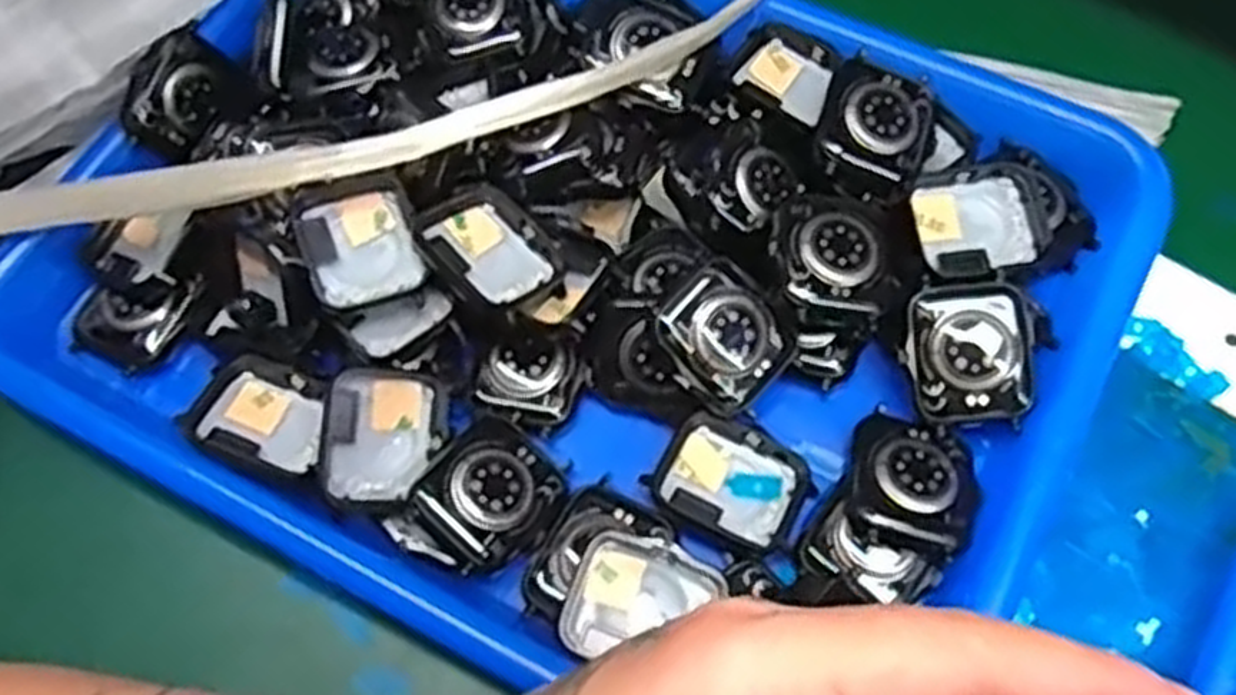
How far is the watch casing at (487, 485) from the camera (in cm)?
32.4
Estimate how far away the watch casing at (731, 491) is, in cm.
33.2
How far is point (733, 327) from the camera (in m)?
0.32
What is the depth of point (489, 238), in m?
0.34
